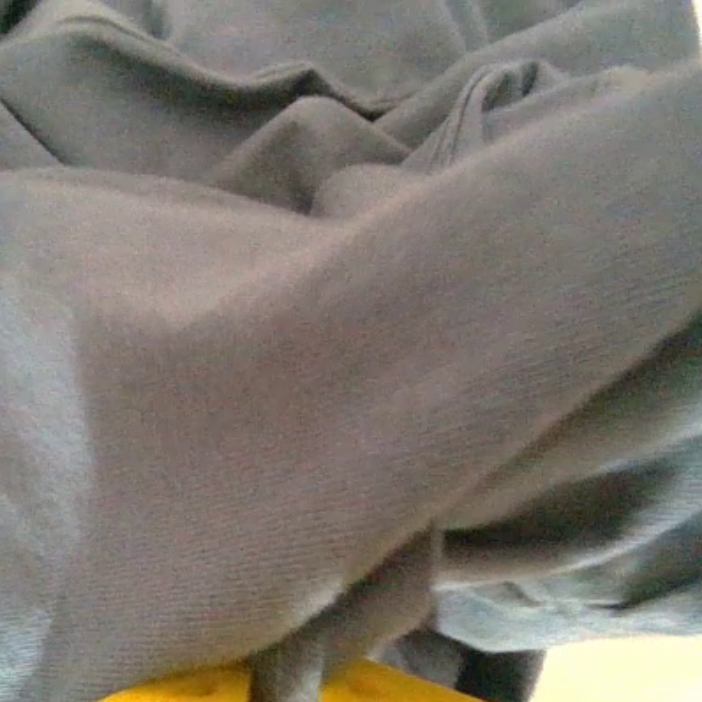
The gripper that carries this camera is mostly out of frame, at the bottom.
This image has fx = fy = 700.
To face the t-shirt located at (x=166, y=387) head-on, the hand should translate 1.6 cm to the left and 3.6 cm up.
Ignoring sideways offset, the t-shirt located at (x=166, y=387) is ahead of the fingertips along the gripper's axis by 1.7 cm.
